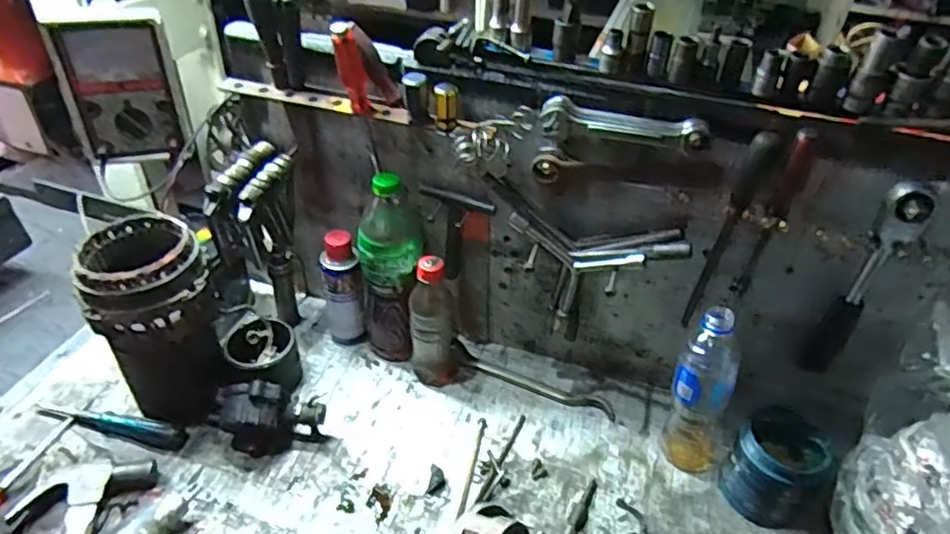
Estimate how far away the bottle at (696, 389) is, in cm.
69.8
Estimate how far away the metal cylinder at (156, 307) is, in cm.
73.0
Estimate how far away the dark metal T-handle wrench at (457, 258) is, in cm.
81.2
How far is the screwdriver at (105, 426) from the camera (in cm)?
74.9
